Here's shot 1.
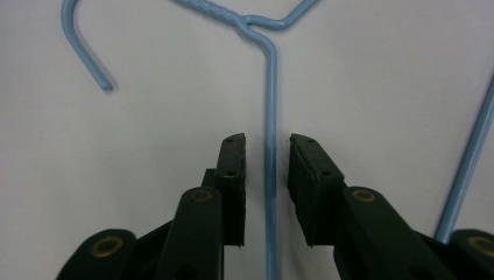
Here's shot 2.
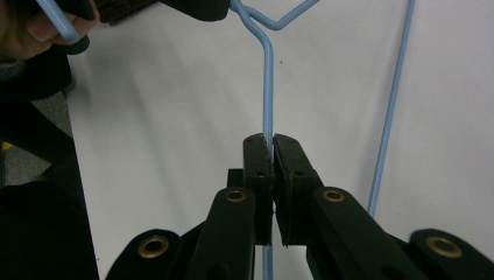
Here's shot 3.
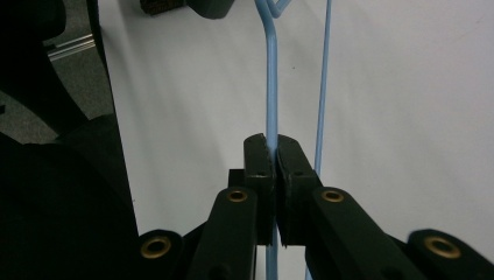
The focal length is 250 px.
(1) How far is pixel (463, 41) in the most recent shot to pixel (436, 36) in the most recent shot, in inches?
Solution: 1.1in.
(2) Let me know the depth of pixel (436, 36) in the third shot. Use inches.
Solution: 10.8in.
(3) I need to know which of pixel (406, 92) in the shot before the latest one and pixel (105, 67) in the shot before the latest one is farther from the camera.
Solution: Pixel (105, 67) in the shot before the latest one.
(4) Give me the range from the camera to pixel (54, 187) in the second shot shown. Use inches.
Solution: 12.7in.
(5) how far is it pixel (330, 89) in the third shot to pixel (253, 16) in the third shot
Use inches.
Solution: 5.3in.
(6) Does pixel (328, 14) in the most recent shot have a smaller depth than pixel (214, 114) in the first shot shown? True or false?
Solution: False.
